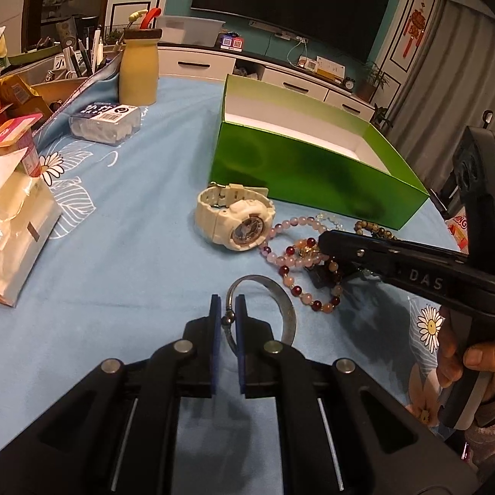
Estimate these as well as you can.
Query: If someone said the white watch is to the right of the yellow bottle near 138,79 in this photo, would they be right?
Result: yes
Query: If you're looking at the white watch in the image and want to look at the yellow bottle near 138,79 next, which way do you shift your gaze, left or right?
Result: left
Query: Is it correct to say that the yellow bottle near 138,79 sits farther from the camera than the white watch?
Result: yes
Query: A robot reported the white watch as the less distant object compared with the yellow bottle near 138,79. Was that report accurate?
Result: yes
